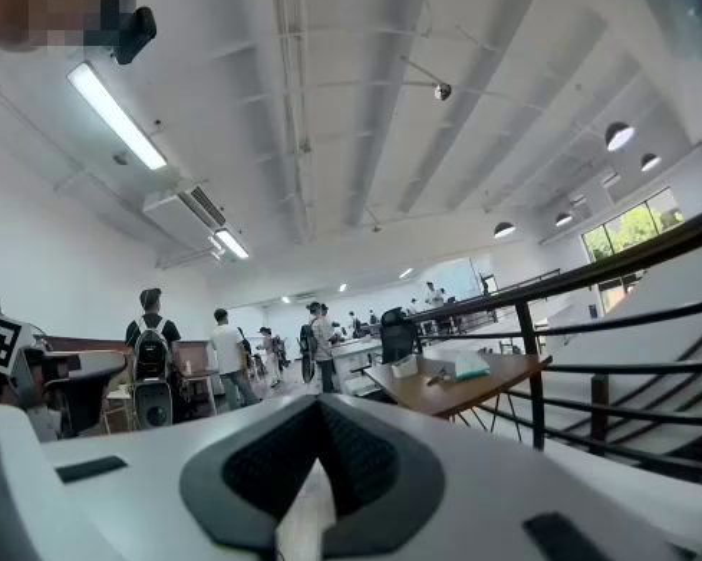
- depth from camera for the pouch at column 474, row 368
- 0.83 m.
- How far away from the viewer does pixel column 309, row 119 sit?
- 2.35 m.
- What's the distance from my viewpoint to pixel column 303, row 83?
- 1.74 m.
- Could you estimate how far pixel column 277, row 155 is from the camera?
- 2.61 m.
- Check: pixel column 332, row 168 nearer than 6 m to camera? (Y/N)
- Y.
